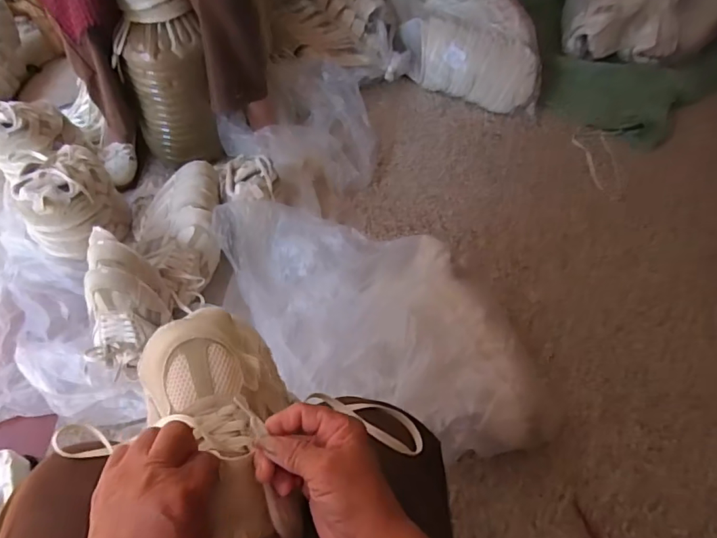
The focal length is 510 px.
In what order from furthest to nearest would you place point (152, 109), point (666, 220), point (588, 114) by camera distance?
point (588, 114) > point (666, 220) > point (152, 109)

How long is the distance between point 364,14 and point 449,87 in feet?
0.953

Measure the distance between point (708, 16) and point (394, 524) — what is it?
1.842 meters

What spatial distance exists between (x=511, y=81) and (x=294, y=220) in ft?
2.555

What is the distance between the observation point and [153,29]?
37.73 inches

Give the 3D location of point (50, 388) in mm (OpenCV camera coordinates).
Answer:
(-510, 198, 814)

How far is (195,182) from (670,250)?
1.007 meters

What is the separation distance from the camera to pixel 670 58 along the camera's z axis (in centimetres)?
157.7

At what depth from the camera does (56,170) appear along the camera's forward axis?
817 mm

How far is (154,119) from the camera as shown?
109.4 cm

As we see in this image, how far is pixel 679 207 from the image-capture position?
4.120 ft

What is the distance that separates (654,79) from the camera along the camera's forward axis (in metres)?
1.431

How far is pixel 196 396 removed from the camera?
0.399 meters

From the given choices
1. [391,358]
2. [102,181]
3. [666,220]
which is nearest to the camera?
[391,358]

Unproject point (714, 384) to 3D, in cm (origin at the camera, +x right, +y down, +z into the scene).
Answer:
(65.3, 21.5, 98.3)

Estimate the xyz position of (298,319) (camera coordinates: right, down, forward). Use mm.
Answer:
(-103, 87, 861)

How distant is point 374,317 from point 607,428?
17.93 inches

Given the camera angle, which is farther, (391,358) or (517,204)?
(517,204)

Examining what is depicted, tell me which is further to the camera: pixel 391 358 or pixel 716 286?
pixel 716 286

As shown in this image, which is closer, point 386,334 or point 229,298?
point 386,334

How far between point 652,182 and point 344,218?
0.772 m

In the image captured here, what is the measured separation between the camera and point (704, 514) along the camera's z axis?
0.835m

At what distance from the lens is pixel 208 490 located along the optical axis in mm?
341
